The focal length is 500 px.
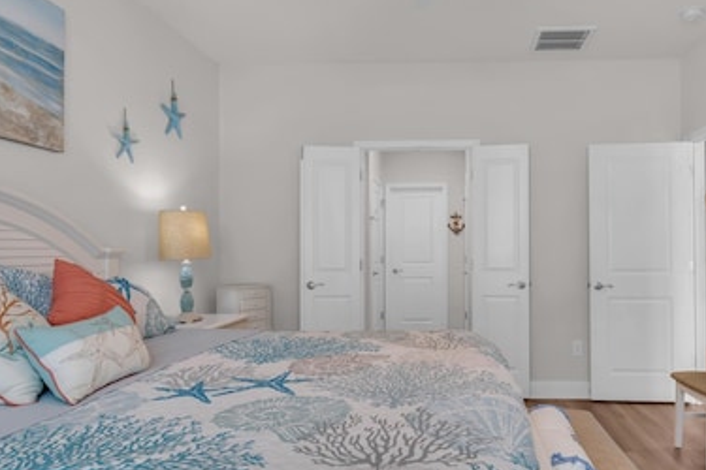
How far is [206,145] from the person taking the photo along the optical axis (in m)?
4.13

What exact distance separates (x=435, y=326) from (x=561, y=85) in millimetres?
2935

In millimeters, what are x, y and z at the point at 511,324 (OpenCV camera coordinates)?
(1244, 698, 3681)

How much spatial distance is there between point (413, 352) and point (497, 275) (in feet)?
6.84

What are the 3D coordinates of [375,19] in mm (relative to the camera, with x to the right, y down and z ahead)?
(180, -1416, 3361)

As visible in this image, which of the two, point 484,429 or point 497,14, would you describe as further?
point 497,14

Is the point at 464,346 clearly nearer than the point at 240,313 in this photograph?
Yes

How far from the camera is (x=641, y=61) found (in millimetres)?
3653

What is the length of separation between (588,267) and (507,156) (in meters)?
1.08

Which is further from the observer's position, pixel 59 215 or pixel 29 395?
pixel 59 215

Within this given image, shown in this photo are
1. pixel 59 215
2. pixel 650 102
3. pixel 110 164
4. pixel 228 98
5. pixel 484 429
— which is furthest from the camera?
pixel 228 98

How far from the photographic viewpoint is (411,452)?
95cm

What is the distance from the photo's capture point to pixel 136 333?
5.97 feet

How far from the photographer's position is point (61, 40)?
2.77 meters

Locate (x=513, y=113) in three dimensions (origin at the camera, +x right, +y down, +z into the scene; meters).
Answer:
(1.30, -0.97, 3.87)

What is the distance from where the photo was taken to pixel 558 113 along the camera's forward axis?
3802 mm

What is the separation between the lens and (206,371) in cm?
167

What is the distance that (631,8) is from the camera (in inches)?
115

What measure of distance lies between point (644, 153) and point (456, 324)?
312cm

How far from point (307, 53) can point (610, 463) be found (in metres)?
3.49

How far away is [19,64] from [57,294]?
1.20 m

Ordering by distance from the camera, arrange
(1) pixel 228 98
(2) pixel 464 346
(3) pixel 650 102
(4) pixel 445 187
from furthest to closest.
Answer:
(4) pixel 445 187, (1) pixel 228 98, (3) pixel 650 102, (2) pixel 464 346

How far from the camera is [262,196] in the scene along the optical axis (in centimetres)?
428
